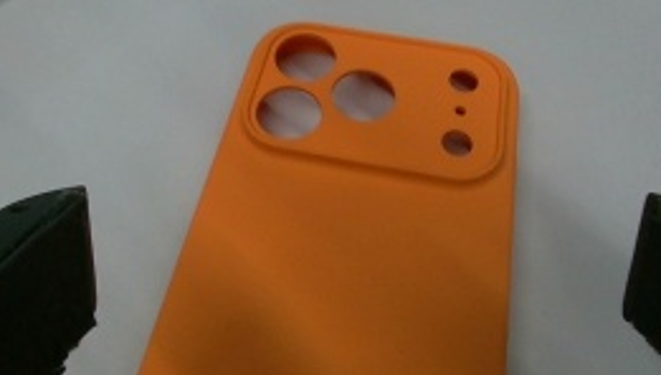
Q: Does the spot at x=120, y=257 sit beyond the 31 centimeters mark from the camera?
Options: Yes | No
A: No
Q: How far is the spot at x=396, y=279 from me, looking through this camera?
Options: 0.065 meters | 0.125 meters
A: 0.125 meters
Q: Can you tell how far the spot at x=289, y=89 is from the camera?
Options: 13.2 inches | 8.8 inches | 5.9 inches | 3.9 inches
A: 5.9 inches
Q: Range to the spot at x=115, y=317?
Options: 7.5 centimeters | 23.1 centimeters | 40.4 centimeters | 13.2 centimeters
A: 13.2 centimeters
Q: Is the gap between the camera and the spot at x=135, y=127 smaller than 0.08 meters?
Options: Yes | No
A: No
